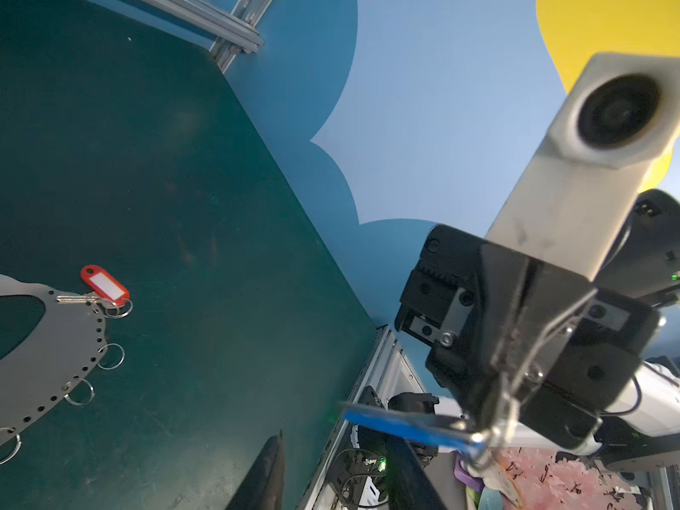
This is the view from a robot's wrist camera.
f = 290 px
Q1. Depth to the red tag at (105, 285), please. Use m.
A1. 0.288 m

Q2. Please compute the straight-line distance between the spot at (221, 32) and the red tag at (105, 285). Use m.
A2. 0.498 m

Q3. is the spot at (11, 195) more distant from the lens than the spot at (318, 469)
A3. no

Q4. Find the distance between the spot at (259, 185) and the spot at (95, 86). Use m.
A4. 0.257 m

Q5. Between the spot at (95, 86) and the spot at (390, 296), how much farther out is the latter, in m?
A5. 0.300 m

